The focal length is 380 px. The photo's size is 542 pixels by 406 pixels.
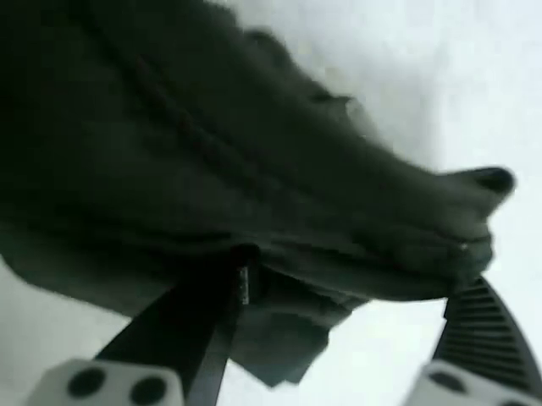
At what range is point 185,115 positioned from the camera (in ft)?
0.33

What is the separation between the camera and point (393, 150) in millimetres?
106

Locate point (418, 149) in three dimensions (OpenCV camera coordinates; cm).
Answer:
(3.8, -1.5, 10.5)

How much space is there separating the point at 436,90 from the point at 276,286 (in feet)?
0.25

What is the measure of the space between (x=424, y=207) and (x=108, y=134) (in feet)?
0.29

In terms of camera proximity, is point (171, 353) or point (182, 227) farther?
point (182, 227)

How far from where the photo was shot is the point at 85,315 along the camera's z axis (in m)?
0.14

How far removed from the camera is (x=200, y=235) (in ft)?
0.38

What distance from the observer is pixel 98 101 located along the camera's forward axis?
0.10 m

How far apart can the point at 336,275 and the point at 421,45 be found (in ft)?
0.22

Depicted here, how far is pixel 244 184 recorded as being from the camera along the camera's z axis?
0.355 feet

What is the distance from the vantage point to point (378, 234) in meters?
0.11

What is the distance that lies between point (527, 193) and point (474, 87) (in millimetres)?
36

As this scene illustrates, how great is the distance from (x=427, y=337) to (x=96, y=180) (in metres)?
0.12

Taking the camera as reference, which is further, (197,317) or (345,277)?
(345,277)

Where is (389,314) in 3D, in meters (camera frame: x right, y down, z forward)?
(0.037, 0.038, 0.131)

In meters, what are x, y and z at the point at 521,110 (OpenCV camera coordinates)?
(0.063, -0.024, 0.100)

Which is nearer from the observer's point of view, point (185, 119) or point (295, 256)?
point (185, 119)

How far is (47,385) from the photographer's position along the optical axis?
0.225 feet

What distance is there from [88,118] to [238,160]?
4.0 centimetres

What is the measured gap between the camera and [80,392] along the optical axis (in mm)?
68
